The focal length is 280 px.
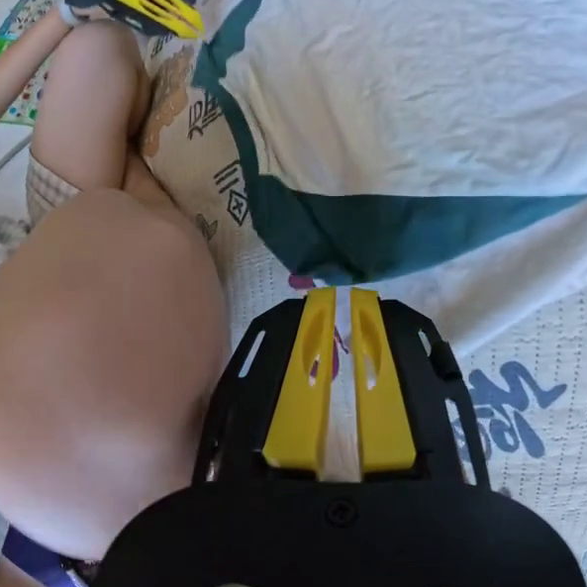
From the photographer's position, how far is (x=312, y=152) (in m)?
0.212

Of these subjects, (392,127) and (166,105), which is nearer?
(392,127)

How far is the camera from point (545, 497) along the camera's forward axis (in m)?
0.118

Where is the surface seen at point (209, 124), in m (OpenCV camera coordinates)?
(-0.110, -0.203, 0.301)

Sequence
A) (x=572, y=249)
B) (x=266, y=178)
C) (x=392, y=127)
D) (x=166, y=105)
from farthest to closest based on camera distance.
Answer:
(x=166, y=105) → (x=266, y=178) → (x=392, y=127) → (x=572, y=249)

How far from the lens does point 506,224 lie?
0.131 m

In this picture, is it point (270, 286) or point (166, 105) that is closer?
point (270, 286)

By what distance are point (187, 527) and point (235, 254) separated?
10.65 inches

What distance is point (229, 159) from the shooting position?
0.278 metres

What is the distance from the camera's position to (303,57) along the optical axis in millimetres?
204

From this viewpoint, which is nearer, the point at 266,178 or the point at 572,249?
the point at 572,249

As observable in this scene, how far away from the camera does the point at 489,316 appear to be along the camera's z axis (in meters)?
0.144

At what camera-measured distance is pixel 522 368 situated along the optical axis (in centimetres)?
13.4

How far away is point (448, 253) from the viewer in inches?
6.21

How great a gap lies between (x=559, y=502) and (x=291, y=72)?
17.36 inches

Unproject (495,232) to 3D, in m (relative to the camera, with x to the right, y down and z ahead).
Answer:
(0.121, -0.039, 0.136)

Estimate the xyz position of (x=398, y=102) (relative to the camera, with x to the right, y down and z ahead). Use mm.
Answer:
(69, -139, 162)

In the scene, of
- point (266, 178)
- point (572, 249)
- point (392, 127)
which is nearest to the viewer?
point (572, 249)

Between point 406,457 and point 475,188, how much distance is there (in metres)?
0.161

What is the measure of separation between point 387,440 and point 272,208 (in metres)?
0.223

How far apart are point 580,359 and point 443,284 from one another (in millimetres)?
108

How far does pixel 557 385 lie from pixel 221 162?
14.37 inches

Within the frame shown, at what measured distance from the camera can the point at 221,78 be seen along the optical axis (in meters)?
0.277
